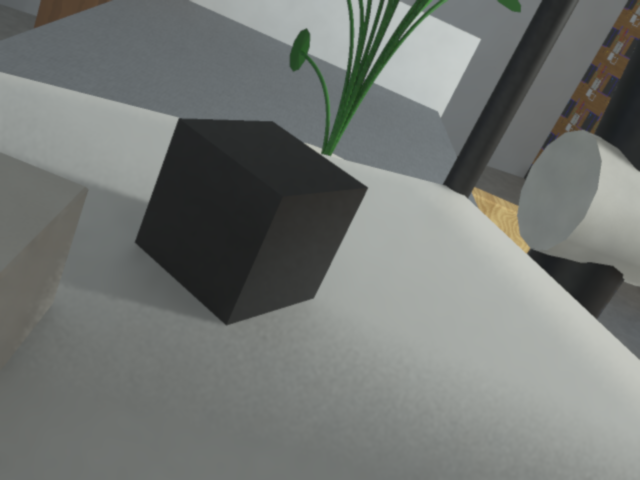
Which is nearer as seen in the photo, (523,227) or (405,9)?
(523,227)

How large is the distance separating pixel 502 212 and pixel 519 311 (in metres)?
1.292

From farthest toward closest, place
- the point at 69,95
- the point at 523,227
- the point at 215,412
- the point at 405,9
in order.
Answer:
the point at 405,9
the point at 523,227
the point at 69,95
the point at 215,412

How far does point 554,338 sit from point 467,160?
16.0 centimetres

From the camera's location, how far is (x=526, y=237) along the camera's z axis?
571 mm

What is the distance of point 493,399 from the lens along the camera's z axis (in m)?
0.252

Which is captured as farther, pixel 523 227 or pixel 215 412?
pixel 523 227

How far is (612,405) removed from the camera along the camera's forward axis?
0.939ft

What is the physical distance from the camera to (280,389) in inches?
8.13

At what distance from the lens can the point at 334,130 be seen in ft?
2.069

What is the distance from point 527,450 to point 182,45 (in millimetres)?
1081

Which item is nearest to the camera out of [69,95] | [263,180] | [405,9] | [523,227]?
[263,180]

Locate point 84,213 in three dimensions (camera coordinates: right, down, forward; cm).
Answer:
(-8.1, -0.9, 24.6)

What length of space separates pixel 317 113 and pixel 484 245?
2.684 ft

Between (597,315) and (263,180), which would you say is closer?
(263,180)

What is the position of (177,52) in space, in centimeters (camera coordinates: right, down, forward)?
(-22.7, -29.9, 114.5)

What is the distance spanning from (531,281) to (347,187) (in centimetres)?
17.6

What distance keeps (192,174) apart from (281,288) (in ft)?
0.155

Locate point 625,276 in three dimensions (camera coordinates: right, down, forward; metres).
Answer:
(0.238, 0.028, 0.560)

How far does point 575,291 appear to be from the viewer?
1.831 feet

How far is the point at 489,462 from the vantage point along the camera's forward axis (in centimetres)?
21.8

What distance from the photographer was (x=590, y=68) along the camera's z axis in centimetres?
422.1

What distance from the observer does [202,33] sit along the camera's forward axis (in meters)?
1.329
